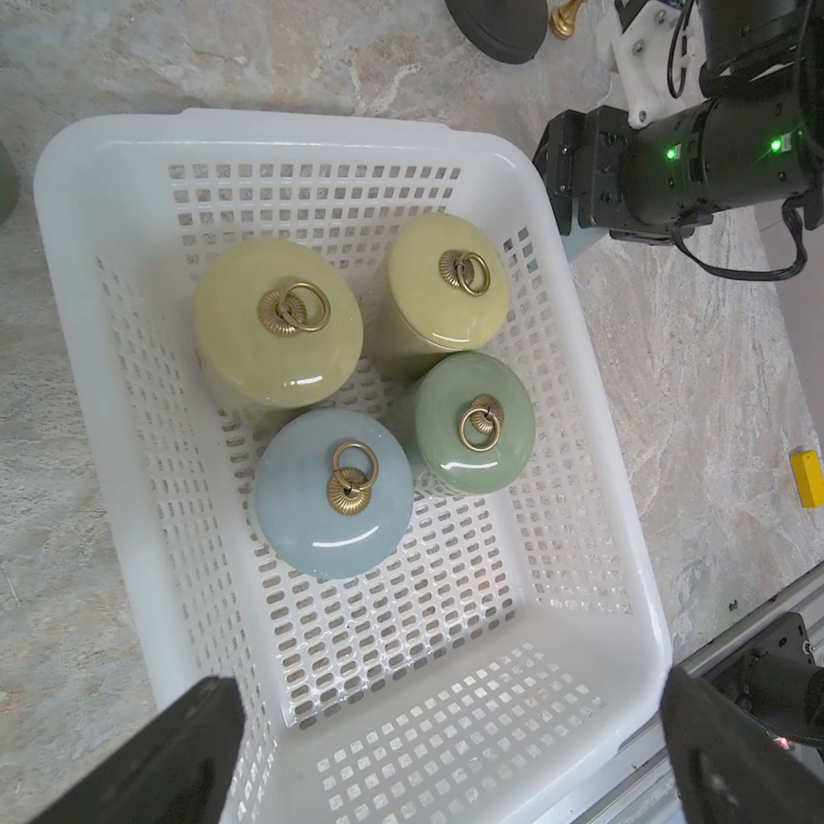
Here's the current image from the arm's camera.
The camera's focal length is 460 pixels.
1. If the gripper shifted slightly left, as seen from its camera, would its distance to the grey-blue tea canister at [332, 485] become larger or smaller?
Smaller
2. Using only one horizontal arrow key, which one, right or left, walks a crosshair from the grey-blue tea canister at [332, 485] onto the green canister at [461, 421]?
Right
